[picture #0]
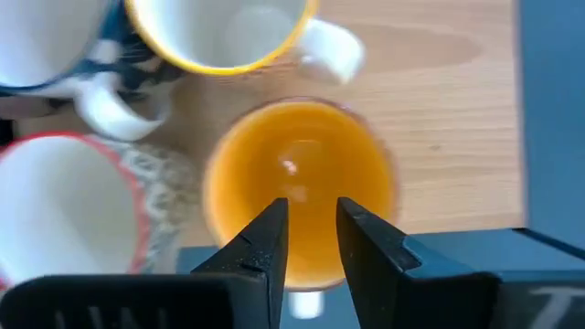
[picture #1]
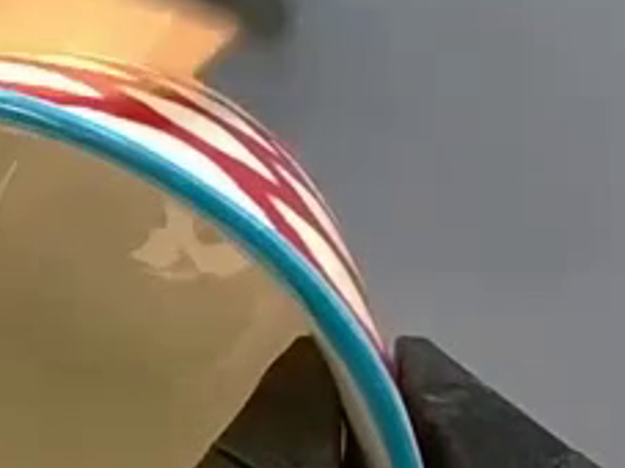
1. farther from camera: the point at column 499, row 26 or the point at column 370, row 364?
the point at column 499, row 26
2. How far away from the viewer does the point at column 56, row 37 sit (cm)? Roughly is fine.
23 cm
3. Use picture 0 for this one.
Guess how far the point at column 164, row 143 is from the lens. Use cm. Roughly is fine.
24 cm
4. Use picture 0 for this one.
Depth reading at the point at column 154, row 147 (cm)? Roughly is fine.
18 cm
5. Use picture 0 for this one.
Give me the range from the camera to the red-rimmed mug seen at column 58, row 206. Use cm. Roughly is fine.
15 cm
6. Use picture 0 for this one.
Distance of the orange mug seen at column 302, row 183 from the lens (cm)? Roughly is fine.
19 cm
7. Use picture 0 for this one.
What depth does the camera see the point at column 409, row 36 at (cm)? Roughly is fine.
23 cm
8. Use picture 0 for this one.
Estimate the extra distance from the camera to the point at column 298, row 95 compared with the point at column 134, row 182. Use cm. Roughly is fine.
11 cm
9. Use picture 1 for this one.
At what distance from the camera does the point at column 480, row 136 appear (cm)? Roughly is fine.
26 cm
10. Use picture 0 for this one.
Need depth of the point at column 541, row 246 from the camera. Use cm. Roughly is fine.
27 cm
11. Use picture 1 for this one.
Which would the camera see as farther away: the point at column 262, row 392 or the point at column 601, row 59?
the point at column 601, row 59
